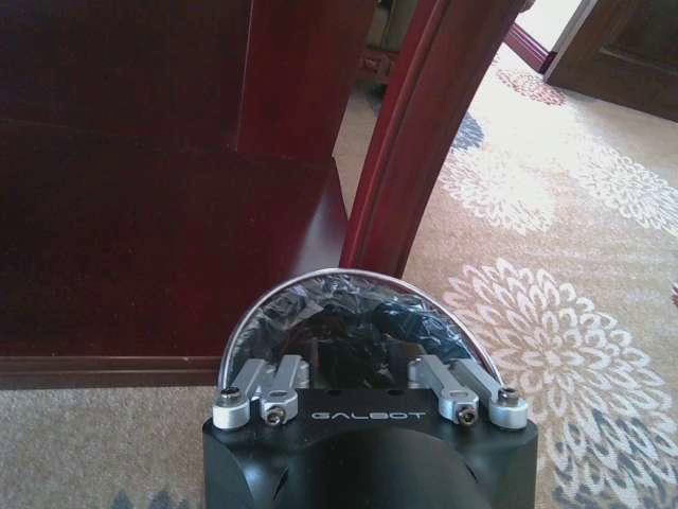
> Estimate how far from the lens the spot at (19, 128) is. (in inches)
Depth: 26.1 inches.
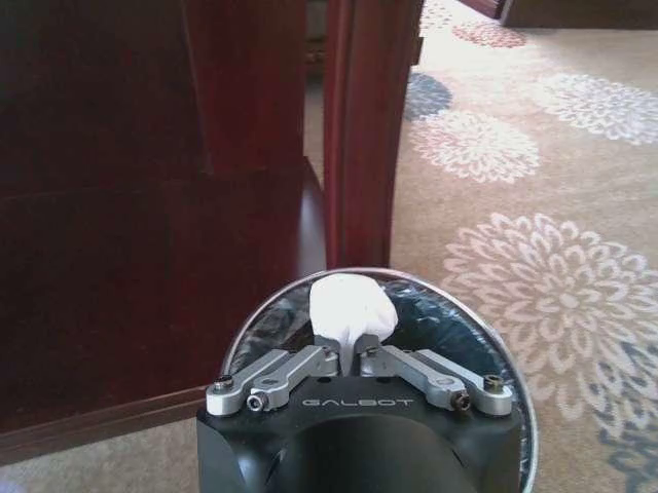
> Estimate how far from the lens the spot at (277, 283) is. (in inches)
Depth: 23.8 inches.
